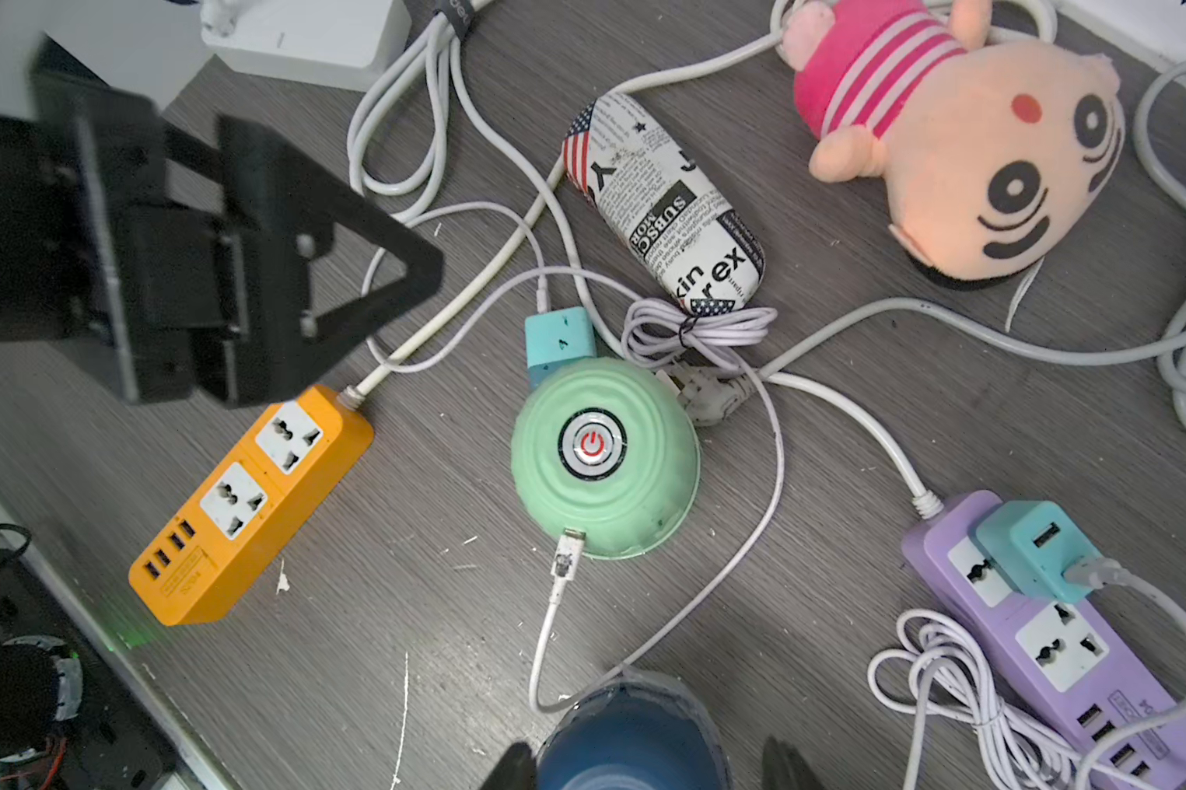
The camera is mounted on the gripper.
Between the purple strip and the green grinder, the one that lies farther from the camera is the purple strip.
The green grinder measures 8.1 cm across.
